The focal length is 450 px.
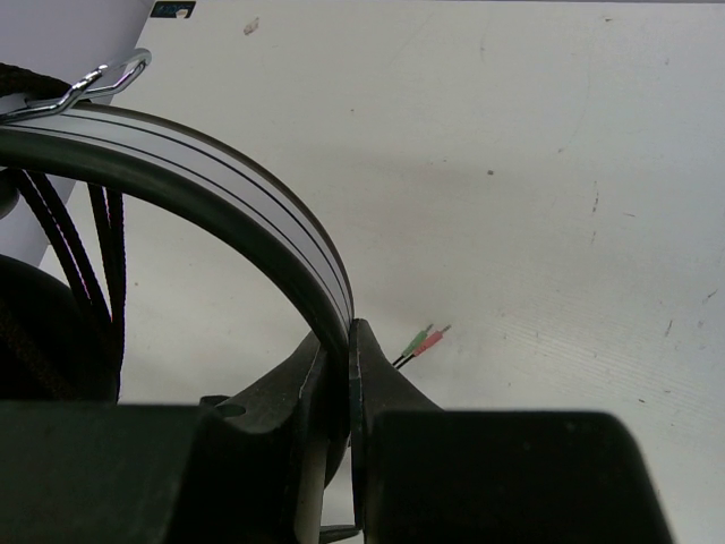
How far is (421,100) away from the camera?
547 mm

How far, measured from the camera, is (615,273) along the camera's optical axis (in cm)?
42.0

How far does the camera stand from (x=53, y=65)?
0.739 meters

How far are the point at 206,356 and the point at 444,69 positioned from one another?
0.475 meters

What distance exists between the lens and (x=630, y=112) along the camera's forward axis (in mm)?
448

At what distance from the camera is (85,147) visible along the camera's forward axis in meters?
0.089

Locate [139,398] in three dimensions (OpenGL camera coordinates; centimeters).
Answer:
(-31.0, -16.6, -61.3)

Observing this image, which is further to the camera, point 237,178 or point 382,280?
point 382,280

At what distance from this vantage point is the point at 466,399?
447 millimetres

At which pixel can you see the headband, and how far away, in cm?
(227, 193), 10.1 cm

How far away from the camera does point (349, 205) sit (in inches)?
21.77

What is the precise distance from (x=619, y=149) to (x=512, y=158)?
4.06 inches

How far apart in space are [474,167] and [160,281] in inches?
18.38

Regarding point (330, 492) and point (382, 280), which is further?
point (382, 280)

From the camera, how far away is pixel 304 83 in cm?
62.8

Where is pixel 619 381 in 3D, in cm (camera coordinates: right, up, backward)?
(23.3, -9.3, -39.9)

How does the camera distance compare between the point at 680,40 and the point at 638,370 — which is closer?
the point at 638,370

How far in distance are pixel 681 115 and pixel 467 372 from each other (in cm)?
32.8
